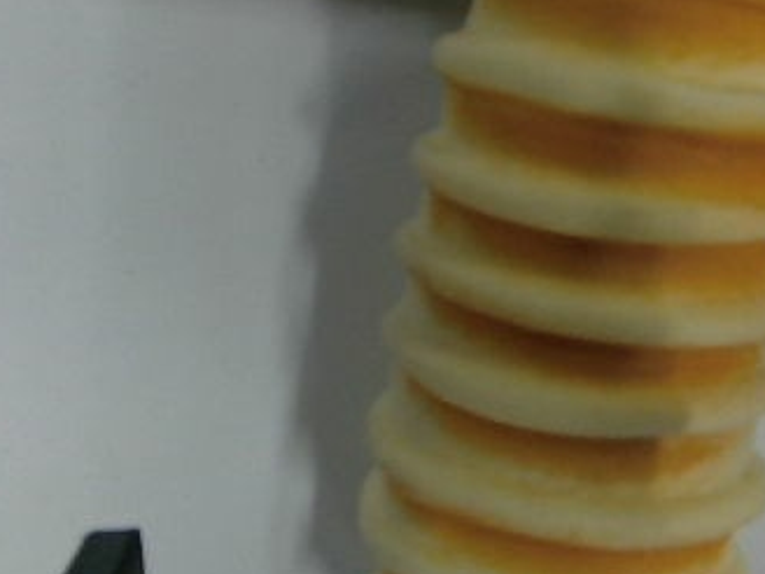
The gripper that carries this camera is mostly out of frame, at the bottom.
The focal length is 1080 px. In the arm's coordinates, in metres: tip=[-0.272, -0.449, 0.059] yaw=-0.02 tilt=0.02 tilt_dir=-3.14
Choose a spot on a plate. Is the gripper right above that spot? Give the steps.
Plate: at (26, 187)
Going straight down, the gripper lands at: (464, 526)
Gap right in the picture ≈ -0.079 m
Gap up in the picture ≈ 0.048 m
Picture right, in the arm's axes = (cos(yaw), sin(yaw)) = (cos(-0.02), sin(-0.02)) = (1.000, -0.020)
Picture up, in the arm's axes = (-sin(yaw), cos(yaw)) = (0.020, 1.000)
Move = gap right * picture right + gap up * picture up = -0.079 * (1.000, -0.020) + 0.048 * (0.020, 1.000) = (-0.078, 0.050) m
Target = tip + move = (-0.272, -0.449) + (-0.078, 0.050) = (-0.350, -0.399) m
Length of the move = sqrt((-0.078)^2 + 0.050^2) = 0.093 m
Lined up (within 0.02 m)? 0.093 >= 0.02, so no
